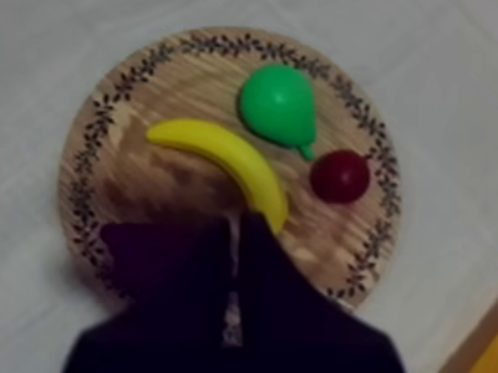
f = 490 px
With only leftward moves allowed in the camera's view, which of the banana or the small round red fruit near (339, 177) should be moved to close the gap between them?
A) the small round red fruit
B) the banana
A

With the least rotation, the arm should get the round wooden board near (130, 180) off the edge of the image. Should the camera yaw right or left?
A) left
B) right
B

Shifting the banana which way, left or right in the camera view, would widen the horizontal gap between it and the small round red fruit near (339, 177)?
A) left
B) right
A

